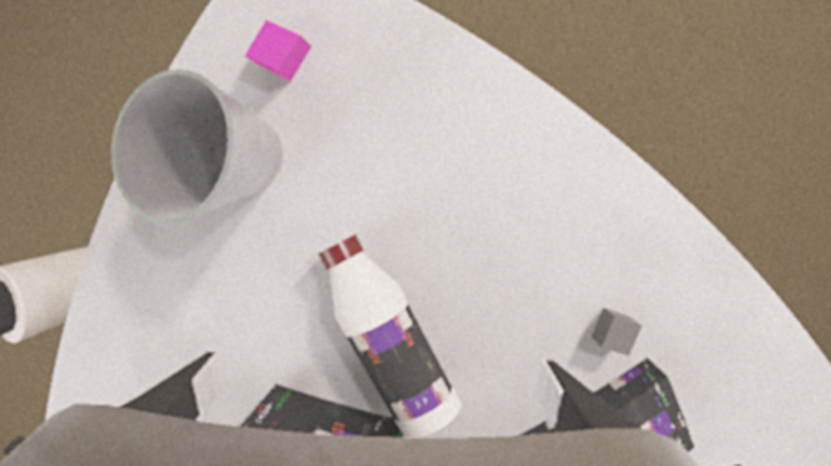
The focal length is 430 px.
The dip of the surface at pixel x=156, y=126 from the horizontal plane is 83 deg.
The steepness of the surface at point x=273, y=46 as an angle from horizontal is 0 deg.
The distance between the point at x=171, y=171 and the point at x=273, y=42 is 11 centimeters.
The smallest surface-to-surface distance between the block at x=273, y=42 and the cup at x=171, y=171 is 3 centimeters.
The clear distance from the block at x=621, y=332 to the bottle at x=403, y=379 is 11 centimeters.
